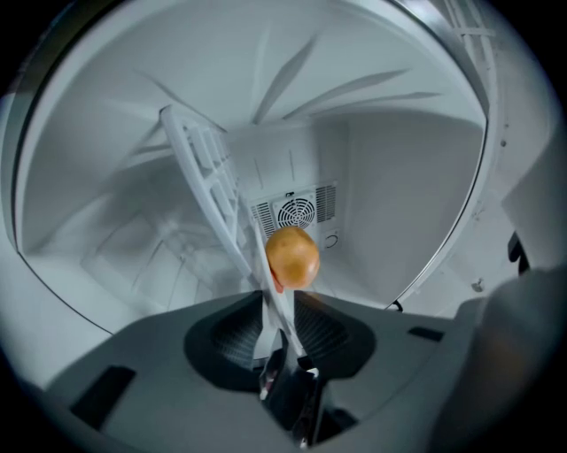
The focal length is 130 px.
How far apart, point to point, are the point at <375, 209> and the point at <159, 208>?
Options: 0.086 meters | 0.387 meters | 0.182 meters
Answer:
0.387 meters
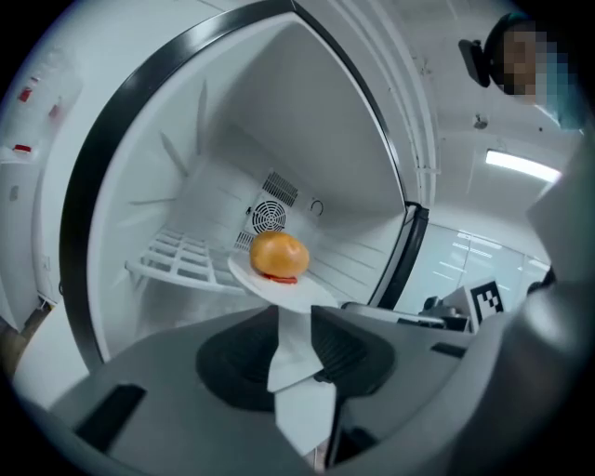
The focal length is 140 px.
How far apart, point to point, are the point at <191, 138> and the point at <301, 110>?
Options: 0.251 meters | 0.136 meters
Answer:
0.136 meters
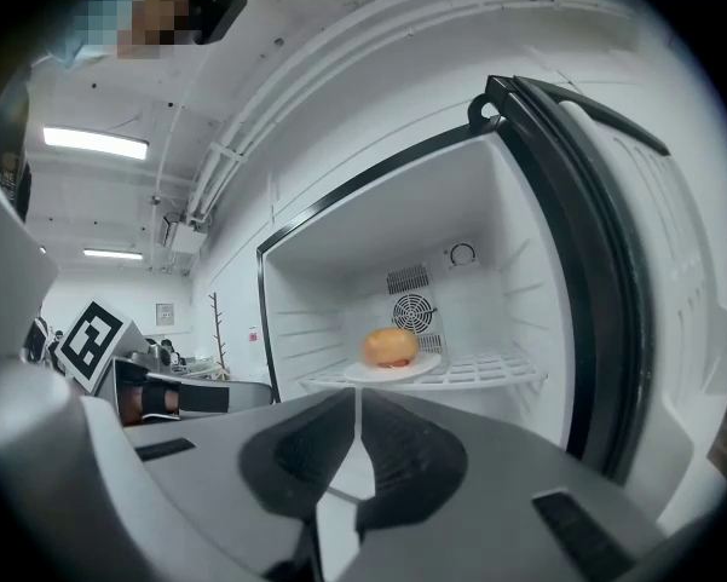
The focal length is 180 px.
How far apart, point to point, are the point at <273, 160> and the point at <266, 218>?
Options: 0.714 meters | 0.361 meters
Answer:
0.714 meters
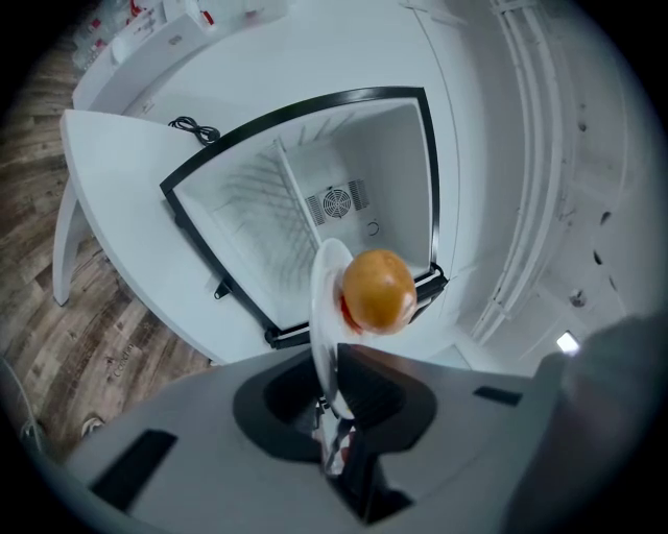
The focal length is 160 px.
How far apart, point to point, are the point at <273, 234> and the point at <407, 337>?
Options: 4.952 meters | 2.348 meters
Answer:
2.348 meters
